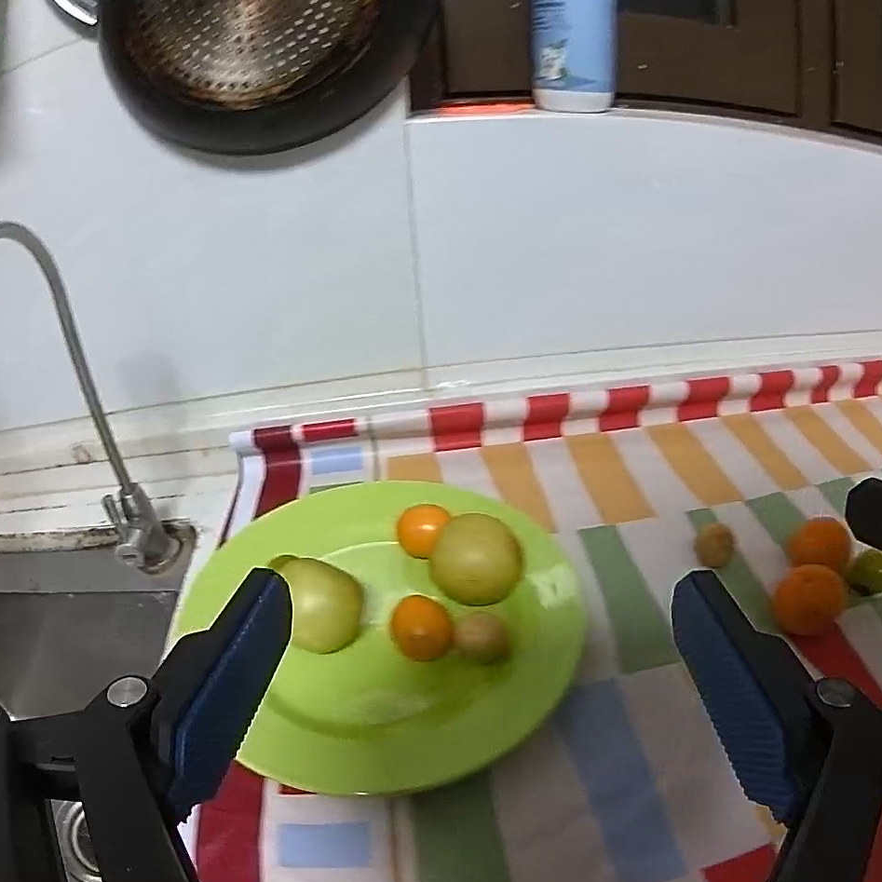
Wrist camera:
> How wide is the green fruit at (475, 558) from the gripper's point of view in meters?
About 0.047 meters
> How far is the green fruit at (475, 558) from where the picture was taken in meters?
About 0.286 meters
